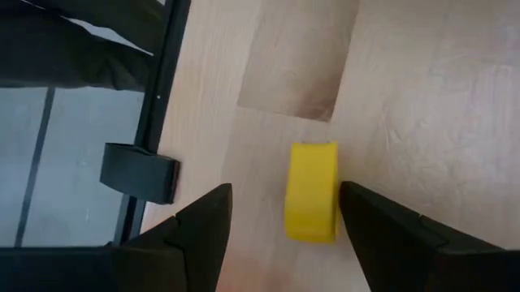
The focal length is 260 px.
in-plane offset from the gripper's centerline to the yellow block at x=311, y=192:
right 0.8 centimeters, up 0.7 centimeters
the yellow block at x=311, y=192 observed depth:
9.5 centimeters
